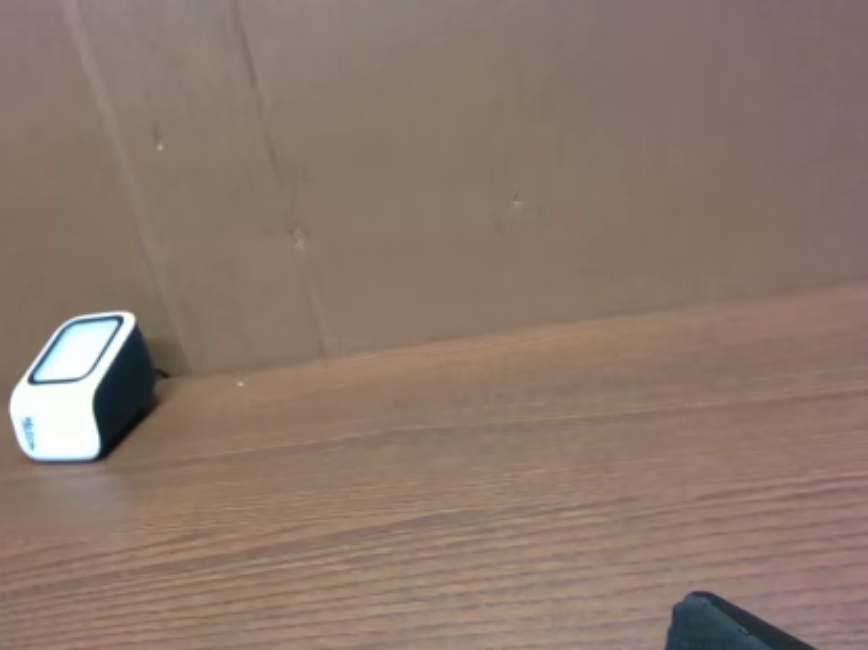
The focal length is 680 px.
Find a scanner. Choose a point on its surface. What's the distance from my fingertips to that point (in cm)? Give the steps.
Where the fingertips would meet: at (342, 624), depth ≈ 9.5 cm
Scanner: at (82, 386), depth ≈ 55.5 cm
Ahead = object depth − fingertip depth = 55.5 − 9.5 = 46.0 cm
Right of the fingertips ≈ -21.3 cm
Down from the fingertips ≈ -2.5 cm
Total distance = √(ahead² + right² + down²) = √(46.0² + (-21.3)² + (-2.5)²) = 50.8 cm
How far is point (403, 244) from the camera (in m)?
0.597
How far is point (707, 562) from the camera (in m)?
0.326
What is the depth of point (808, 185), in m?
0.517
